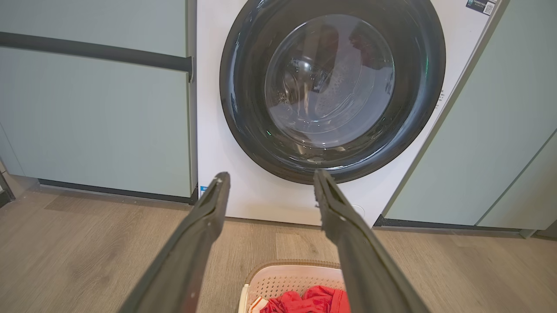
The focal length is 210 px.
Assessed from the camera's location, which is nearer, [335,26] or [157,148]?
[335,26]

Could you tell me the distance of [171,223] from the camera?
0.69 meters

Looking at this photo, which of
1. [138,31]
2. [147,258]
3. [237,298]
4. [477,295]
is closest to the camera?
[138,31]

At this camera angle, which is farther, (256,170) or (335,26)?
(256,170)

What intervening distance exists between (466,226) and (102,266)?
126.4 centimetres

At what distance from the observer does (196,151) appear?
0.59 meters

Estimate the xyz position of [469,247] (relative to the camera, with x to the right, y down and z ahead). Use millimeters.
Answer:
(786, 400, 835)

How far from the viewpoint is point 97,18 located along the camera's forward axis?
0.41 meters

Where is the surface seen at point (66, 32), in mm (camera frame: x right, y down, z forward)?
(-442, -247, 421)

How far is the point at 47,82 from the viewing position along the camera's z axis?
474 mm

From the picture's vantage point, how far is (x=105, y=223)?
647 millimetres

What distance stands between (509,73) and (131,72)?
927mm

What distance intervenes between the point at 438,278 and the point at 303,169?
61.1cm

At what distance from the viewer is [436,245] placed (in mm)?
816

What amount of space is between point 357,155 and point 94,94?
26.36 inches

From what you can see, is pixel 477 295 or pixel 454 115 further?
pixel 477 295

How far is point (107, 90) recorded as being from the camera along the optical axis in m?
0.49

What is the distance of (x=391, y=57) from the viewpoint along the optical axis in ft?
1.53

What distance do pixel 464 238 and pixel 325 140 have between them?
847 mm

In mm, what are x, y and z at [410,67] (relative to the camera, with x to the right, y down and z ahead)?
(295, -184, 464)

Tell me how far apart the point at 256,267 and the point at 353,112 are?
16.95 inches

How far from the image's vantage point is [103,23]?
1.363 feet

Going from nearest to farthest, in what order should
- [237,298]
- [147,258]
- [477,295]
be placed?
[237,298]
[147,258]
[477,295]
